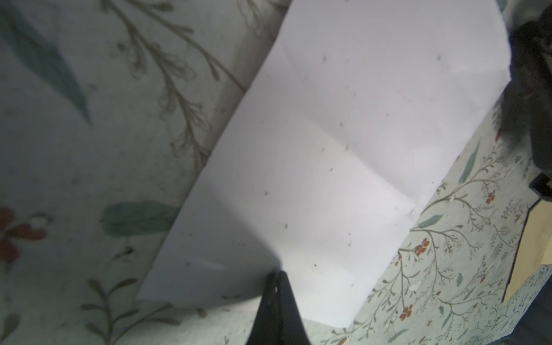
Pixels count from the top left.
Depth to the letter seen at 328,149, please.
Around 8.4 cm
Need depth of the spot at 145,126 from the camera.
Around 5.6 cm
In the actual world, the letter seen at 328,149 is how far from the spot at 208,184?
Around 5.1 cm
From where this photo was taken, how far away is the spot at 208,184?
Around 6.9 cm
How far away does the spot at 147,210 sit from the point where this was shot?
Around 6.4 cm
